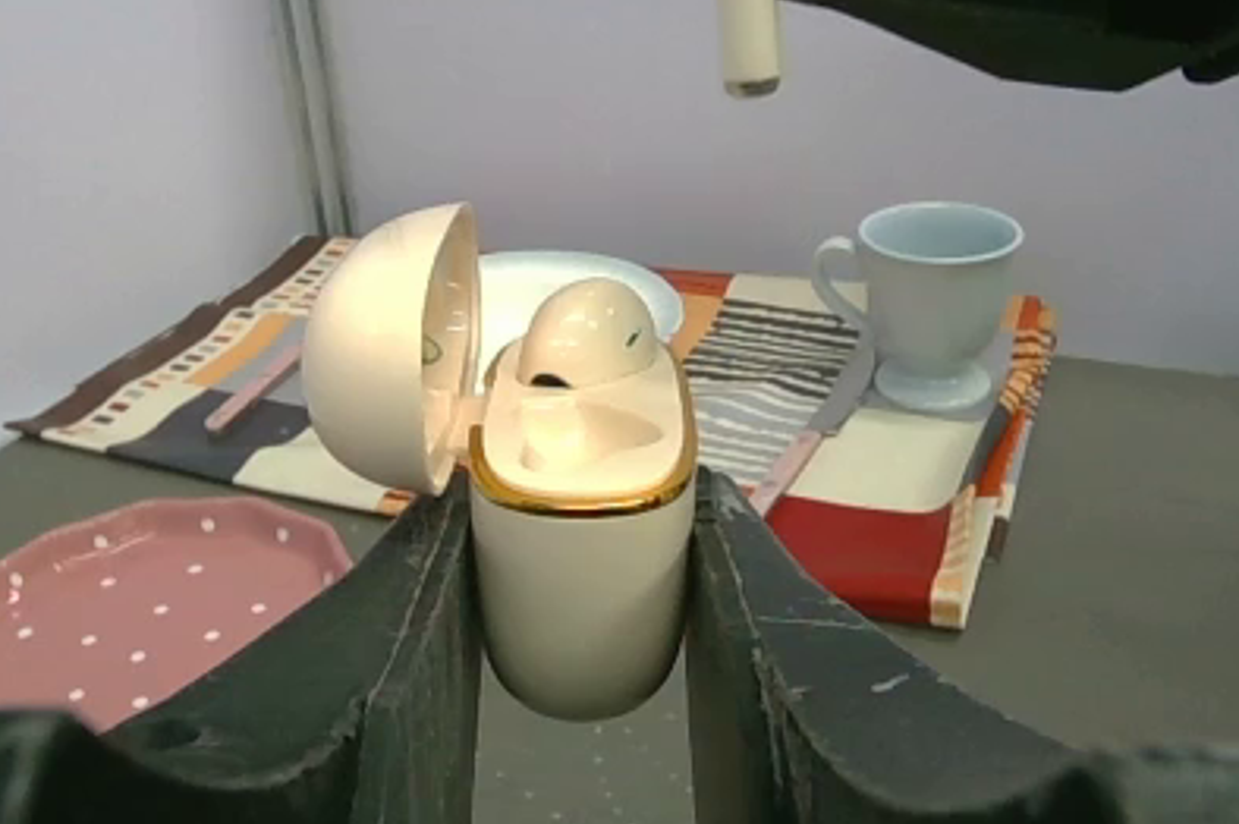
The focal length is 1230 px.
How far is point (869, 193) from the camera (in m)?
0.810
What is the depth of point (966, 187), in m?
0.780
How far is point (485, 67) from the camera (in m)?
0.900
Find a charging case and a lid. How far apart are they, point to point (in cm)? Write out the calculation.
Charging case: at (583, 473), depth: about 11.6 cm
Lid: at (388, 344), depth: about 11.1 cm
Gap across the image: about 2.1 cm
Depth gap = 11.6 - 11.1 = 0.5 cm
Straight-line distance = sqrt(gap across the image^2 + depth gap^2) = sqrt(2.1^2 + 0.5^2) = 2.2 cm
